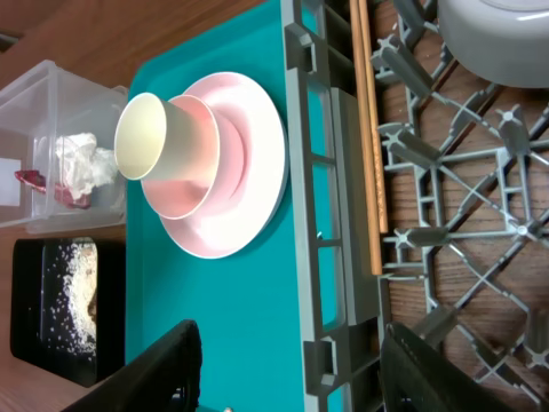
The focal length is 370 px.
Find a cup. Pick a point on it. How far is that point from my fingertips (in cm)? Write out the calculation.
Where the fingertips would meet: pixel (288, 340), depth ~ 9.5 cm
Cup: pixel (167, 147), depth ~ 30.4 cm
Ahead = object depth - fingertip depth = 30.4 - 9.5 = 20.9 cm
Right of the fingertips ~ -10.0 cm
Down from the fingertips ~ -8.2 cm
Distance = sqrt(ahead**2 + right**2 + down**2) = sqrt(20.9**2 + (-10.0)**2 + (-8.2)**2) = 24.6 cm
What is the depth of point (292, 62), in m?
0.23
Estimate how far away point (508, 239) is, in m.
0.23
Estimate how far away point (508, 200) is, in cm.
22.8
